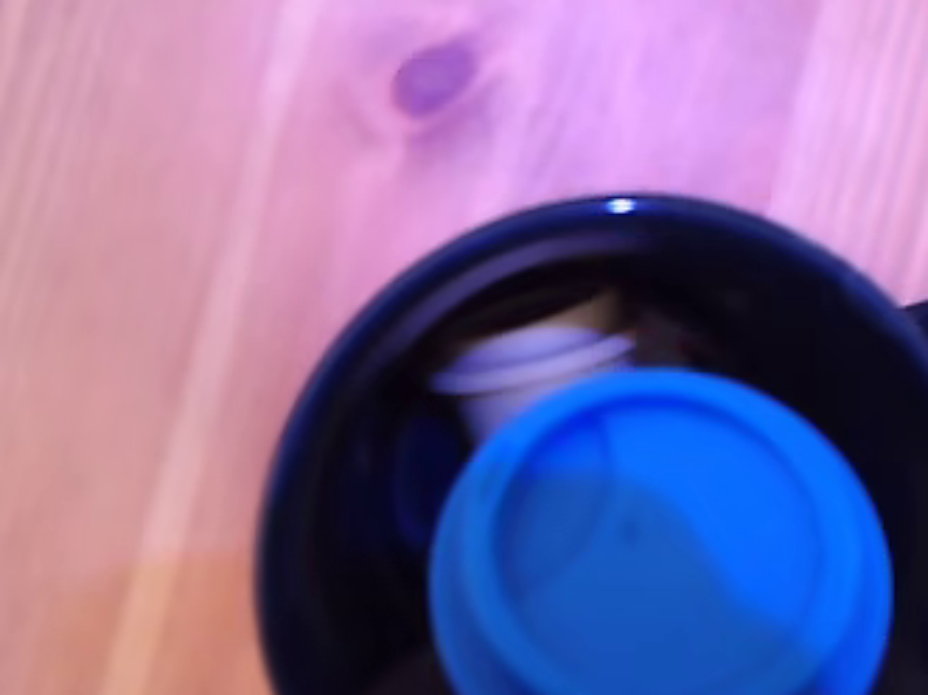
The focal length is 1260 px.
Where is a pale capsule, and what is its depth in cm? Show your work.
Pixel: (536, 351)
Opposite edges: (459, 403), (599, 330)
Apparent size = √((599 − 459)² + (403 − 330)²) = 158 px
True size ≈ 2.3 cm
Depth = focal length × true size ÷ apparent size = 1260 × 2.3 ÷ 158 = 18.3 cm
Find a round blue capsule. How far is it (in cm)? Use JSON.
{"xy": [663, 581], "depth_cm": 9.7}
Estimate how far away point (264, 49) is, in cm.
22.4
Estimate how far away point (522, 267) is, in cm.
14.7
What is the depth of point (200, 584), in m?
0.227
